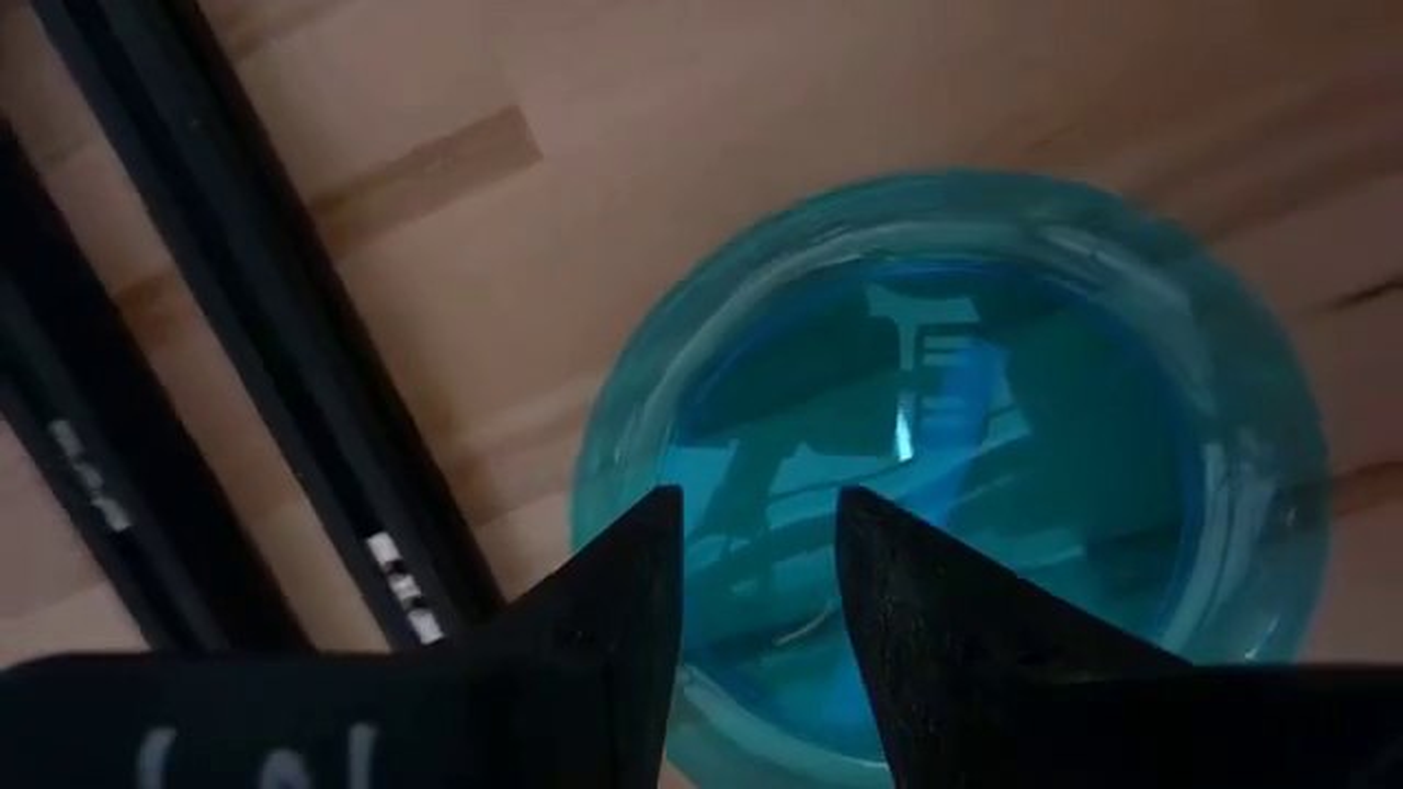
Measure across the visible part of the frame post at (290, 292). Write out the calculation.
True size ≈ 2.7 cm
Opposite edges: (216, 334), (333, 269)
Size in the image = √((333 − 216)² + (334 − 269)²) = 134 px
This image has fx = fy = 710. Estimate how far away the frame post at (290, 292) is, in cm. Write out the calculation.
Depth = focal length × true size ÷ size in the image = 710 × 2.7 ÷ 134 = 14.3 cm
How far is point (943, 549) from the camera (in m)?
0.082
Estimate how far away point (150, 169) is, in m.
0.140
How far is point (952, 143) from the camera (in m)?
0.147
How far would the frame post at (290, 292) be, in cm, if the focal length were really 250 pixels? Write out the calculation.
Depth = focal length × true size ÷ size in the image = 250 × 2.7 ÷ 134 = 5.0 cm
